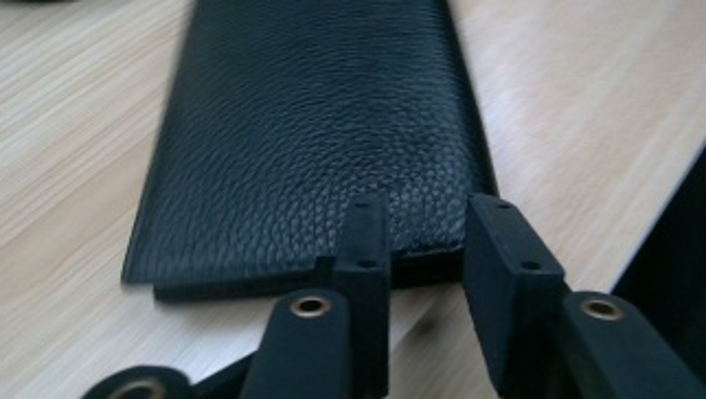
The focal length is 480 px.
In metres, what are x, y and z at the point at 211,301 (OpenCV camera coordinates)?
(-0.038, 0.028, 0.132)

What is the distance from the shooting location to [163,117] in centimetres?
15.8

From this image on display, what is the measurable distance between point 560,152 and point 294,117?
0.269 ft

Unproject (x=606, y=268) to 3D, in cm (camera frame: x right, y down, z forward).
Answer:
(6.7, 1.8, 12.0)

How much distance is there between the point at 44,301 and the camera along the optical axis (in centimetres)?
14.2

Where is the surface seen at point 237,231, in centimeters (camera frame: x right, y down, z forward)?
(-3.1, 0.9, 13.1)

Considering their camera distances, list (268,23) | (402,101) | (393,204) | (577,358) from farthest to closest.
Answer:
(268,23) > (402,101) > (393,204) > (577,358)

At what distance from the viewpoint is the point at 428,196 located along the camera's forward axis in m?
0.11

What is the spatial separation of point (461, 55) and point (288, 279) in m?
0.10

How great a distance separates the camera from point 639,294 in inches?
4.68

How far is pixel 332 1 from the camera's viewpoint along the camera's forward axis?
175 mm

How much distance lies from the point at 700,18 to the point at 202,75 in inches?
6.95

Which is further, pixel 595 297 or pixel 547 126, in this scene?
pixel 547 126

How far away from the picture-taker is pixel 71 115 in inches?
7.30

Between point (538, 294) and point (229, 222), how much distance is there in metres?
0.09

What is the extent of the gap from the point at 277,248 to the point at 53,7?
0.20 meters

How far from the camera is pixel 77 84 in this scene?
0.638ft

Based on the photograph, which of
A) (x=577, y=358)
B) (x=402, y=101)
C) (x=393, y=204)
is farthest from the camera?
(x=402, y=101)

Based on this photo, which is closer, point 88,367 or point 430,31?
point 88,367

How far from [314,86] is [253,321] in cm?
7.5

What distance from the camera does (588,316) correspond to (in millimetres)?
66

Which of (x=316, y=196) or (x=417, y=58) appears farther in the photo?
(x=417, y=58)

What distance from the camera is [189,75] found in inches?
6.48
